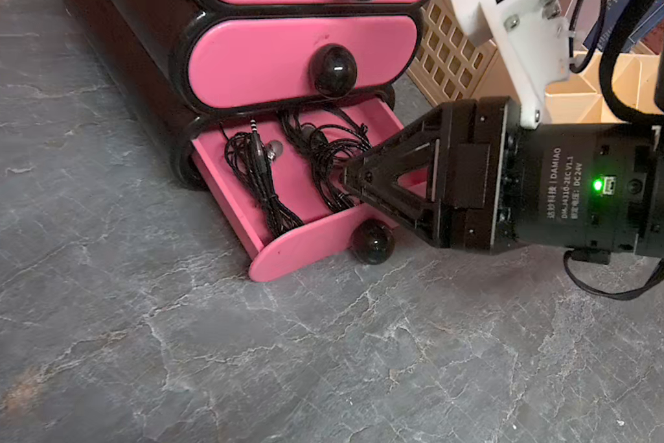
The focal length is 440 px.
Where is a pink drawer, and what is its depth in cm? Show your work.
Pixel: (251, 55)
Edges: (301, 17), (304, 97)
Span in pixels = √((304 - 301)² + (97 - 17)²) = 80 px
Physical span ≈ 4.8 cm
Distance from the camera = focal length × physical span / span in pixels = 440 × 4.8 / 80 = 26.4 cm
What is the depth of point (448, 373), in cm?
29.7
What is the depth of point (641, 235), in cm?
18.8
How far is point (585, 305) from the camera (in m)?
0.386
